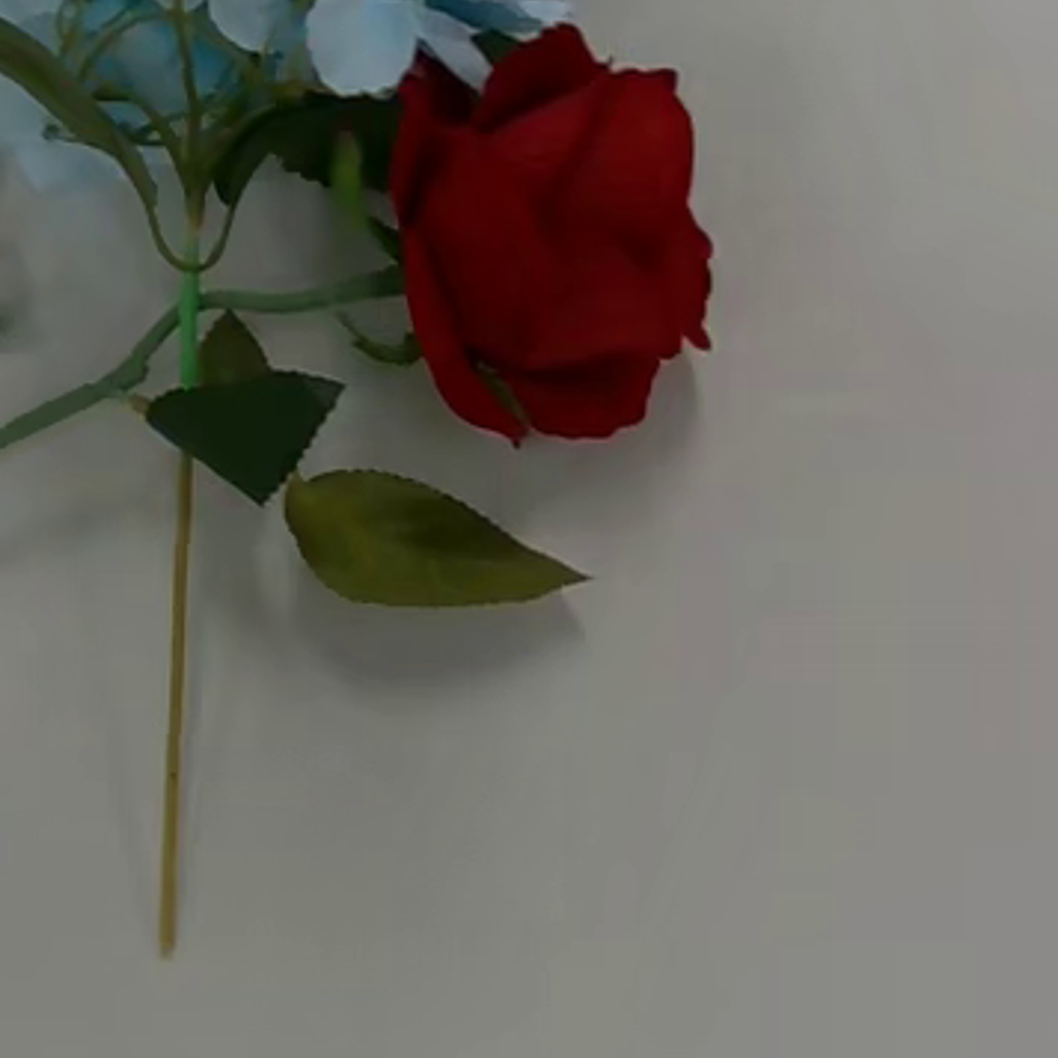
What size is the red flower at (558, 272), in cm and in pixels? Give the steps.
Real span ≈ 8.6 cm
Edge pixels: (525, 45), (583, 436)
Span in the image = √((583 − 525)² + (436 − 45)²) = 395 px
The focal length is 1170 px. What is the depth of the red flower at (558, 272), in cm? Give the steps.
Distance from the camera = focal length × real span / span in the image = 1170 × 8.6 / 395 = 25.5 cm
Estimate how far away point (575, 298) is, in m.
0.24
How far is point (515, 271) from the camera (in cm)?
23.7
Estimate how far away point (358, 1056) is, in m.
0.26
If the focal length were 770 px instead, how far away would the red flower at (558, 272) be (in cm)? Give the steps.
Distance from the camera = focal length × real span / span in the image = 770 × 8.6 / 395 = 16.8 cm
